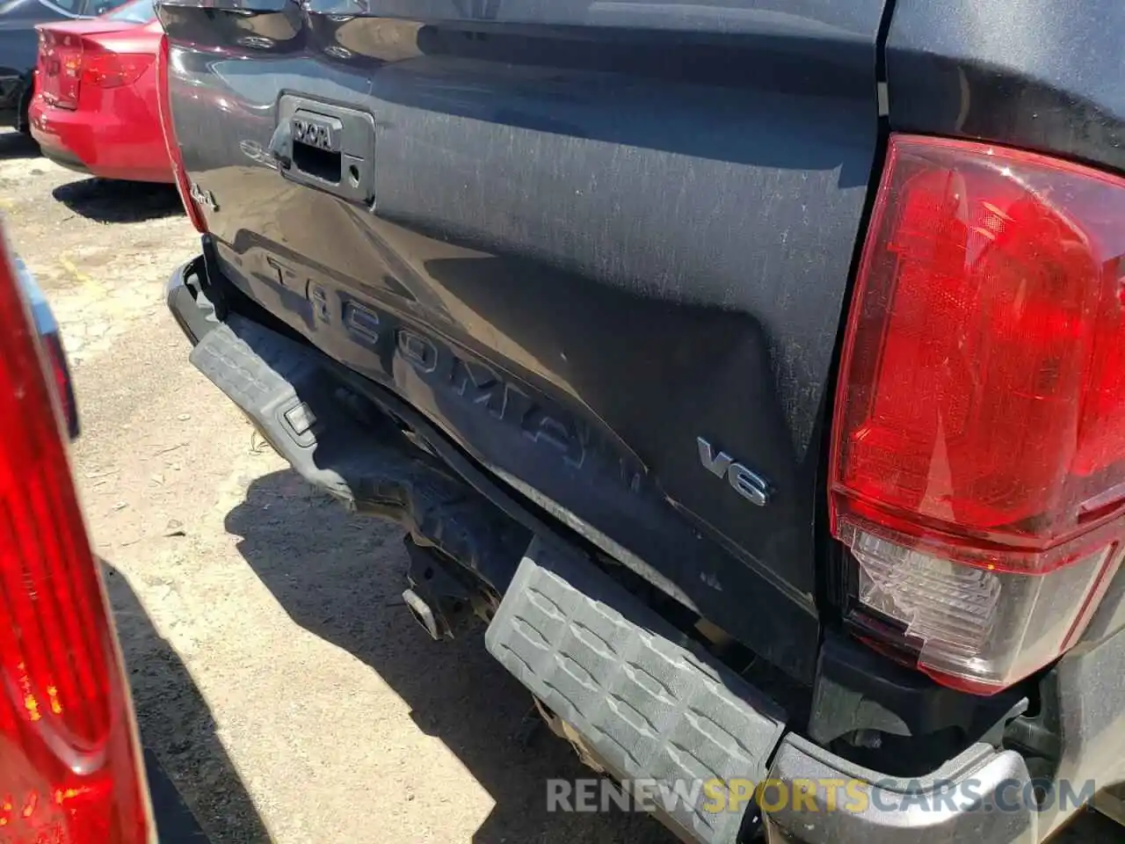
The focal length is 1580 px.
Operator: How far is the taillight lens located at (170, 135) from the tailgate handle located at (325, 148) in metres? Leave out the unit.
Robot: 0.73
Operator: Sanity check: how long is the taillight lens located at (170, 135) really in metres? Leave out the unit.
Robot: 0.43
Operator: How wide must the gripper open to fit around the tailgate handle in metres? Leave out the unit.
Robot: 0.22
